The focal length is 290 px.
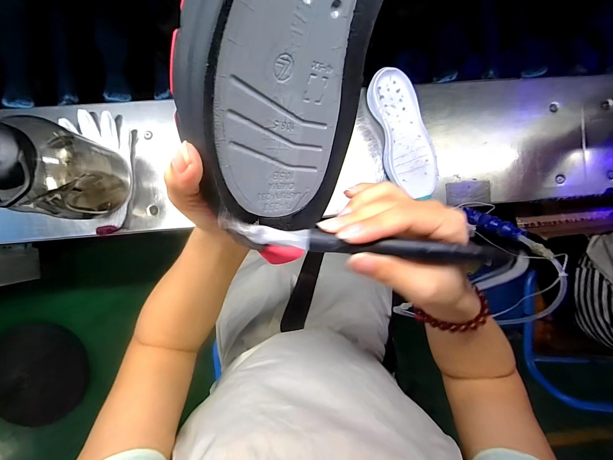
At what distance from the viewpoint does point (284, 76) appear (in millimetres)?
164

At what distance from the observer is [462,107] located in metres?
0.541

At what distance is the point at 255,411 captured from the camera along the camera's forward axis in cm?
20.2

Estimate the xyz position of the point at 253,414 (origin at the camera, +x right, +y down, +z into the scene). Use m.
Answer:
(-0.037, 0.128, 0.199)

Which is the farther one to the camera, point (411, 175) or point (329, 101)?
point (411, 175)

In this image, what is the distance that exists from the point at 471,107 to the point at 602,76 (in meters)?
0.272

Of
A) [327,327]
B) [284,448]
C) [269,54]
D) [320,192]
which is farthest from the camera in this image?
[327,327]

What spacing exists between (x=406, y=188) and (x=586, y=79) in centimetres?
42.6

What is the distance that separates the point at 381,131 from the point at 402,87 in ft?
0.273

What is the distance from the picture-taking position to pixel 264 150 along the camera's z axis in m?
0.184

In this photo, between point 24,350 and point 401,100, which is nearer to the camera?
point 401,100

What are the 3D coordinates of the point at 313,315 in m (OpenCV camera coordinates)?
(0.010, 0.122, 0.412)

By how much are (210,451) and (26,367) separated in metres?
1.452

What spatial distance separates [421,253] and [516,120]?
0.535m

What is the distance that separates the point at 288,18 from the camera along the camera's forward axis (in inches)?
5.71

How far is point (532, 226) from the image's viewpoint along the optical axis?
667mm

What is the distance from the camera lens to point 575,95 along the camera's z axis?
545 millimetres

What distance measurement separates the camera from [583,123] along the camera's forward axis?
54.2 cm

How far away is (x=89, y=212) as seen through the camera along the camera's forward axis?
45.0 centimetres

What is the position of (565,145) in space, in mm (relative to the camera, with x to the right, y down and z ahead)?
(495, -161, 548)

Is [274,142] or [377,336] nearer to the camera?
[274,142]

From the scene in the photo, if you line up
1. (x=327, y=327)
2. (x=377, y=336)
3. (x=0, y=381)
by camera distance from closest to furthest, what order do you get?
(x=327, y=327) → (x=377, y=336) → (x=0, y=381)

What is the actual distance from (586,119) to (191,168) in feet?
2.403
